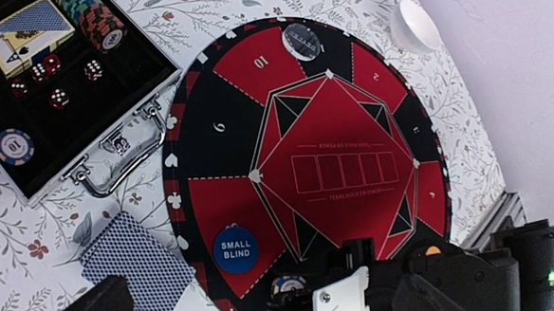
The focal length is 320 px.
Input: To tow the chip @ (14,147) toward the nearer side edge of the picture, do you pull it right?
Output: No.
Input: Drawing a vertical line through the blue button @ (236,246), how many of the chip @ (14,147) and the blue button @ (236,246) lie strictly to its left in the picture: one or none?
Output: One.
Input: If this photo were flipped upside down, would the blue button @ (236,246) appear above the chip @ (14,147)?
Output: Yes.
